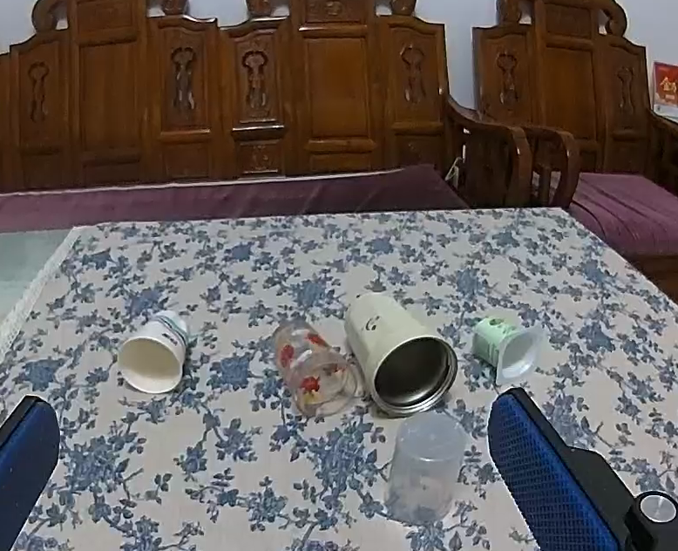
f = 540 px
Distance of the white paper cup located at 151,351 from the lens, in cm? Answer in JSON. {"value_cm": 53.2}
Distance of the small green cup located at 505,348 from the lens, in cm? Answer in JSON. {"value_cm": 56.3}
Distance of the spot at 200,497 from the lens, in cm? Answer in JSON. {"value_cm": 42.4}
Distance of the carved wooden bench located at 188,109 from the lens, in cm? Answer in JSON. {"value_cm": 153.1}
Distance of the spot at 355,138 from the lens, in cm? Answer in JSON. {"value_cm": 160.7}
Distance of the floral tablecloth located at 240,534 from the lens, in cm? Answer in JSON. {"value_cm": 39.5}
